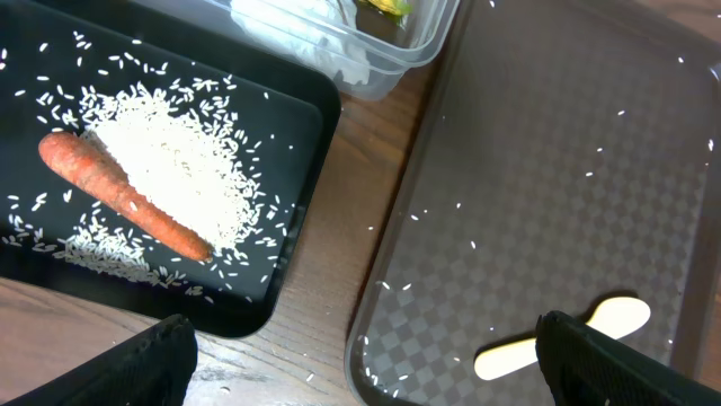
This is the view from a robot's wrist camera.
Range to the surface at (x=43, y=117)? 25.7 cm
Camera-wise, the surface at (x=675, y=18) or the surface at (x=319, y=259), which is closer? The surface at (x=319, y=259)
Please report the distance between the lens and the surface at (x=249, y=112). 28.0 cm
